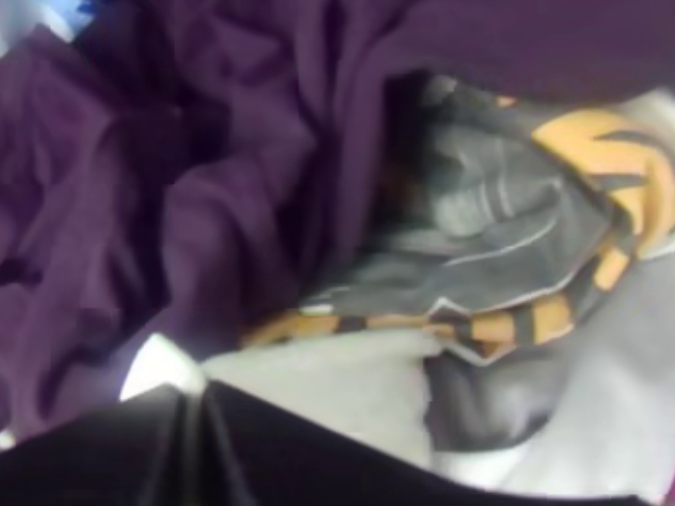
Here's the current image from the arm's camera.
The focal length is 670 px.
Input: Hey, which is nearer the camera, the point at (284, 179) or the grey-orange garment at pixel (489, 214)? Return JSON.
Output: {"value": "point at (284, 179)"}
